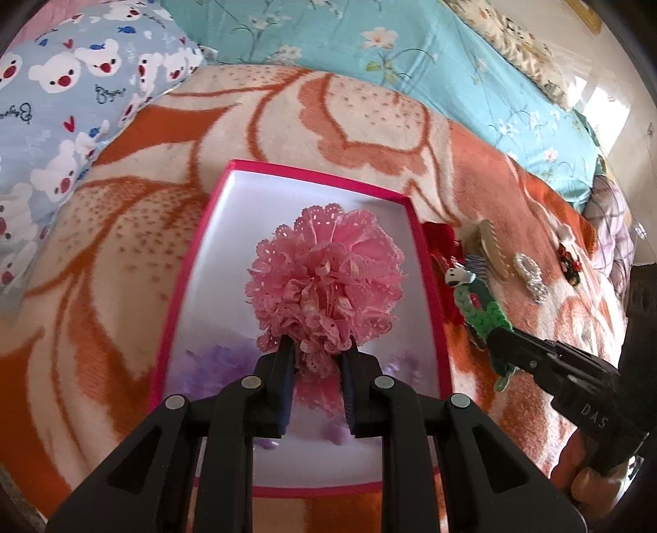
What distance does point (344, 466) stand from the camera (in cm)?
14.0

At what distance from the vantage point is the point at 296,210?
25.8 centimetres

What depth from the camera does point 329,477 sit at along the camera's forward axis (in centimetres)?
13.3

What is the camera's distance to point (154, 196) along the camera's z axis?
22.5 cm

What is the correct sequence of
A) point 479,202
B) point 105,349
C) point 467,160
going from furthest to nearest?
1. point 467,160
2. point 479,202
3. point 105,349

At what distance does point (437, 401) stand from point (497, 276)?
12.07 inches

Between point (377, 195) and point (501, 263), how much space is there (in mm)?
206

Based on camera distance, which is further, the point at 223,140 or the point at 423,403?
the point at 223,140

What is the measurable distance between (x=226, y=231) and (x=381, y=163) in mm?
249

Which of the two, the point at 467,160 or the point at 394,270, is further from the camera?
the point at 467,160

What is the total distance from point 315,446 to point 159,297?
165 mm

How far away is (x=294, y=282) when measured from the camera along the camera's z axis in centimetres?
10.9

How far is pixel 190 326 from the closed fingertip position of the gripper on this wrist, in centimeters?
10.1

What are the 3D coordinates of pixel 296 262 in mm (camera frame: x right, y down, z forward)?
(-9, -3, 113)

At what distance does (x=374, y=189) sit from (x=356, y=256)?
0.193 metres

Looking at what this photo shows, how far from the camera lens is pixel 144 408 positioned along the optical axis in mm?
126

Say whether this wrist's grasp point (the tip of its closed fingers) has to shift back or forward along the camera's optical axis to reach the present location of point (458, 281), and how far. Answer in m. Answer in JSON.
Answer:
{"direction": "forward", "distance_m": 0.030}

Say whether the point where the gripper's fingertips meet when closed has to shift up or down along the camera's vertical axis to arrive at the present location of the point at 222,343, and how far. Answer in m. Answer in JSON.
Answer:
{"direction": "down", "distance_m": 0.020}

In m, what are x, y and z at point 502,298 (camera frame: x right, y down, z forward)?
(0.257, 0.040, 0.279)

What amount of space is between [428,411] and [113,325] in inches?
8.31

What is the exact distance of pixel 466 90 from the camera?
1.202ft

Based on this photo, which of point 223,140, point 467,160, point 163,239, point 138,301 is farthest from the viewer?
point 467,160

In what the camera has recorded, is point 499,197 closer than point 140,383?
No

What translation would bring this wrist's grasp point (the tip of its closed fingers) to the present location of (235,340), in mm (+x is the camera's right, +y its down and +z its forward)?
(-59, 18, 45)

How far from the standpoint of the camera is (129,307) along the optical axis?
16.2cm

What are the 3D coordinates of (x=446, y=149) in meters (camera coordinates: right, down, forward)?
(0.254, -0.233, 0.406)

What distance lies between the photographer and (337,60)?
360 mm
